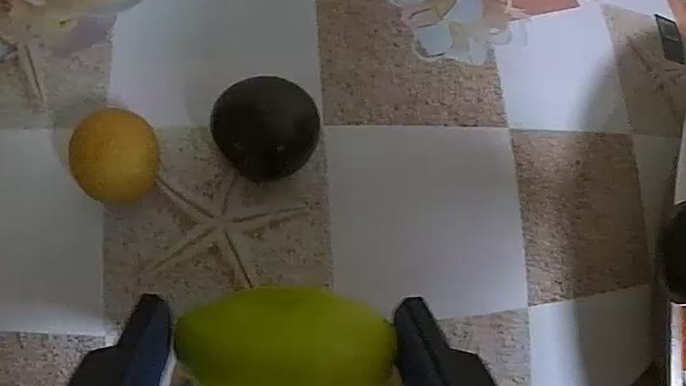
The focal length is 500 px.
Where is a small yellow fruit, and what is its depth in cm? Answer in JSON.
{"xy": [113, 142], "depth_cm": 12.2}
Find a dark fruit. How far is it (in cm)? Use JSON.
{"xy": [266, 125], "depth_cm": 12.7}
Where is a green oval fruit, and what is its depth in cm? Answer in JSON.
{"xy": [288, 362], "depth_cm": 10.3}
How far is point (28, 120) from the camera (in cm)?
14.1
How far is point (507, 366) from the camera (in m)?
0.141
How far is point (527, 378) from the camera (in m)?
0.140
